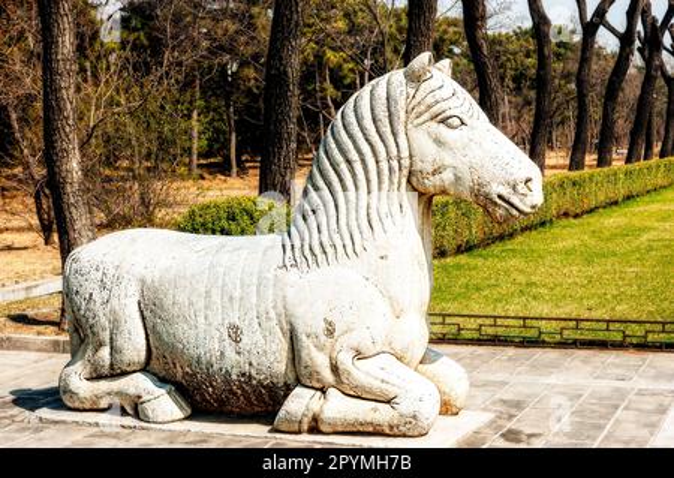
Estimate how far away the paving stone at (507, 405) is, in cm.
728.5
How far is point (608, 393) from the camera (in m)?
7.637
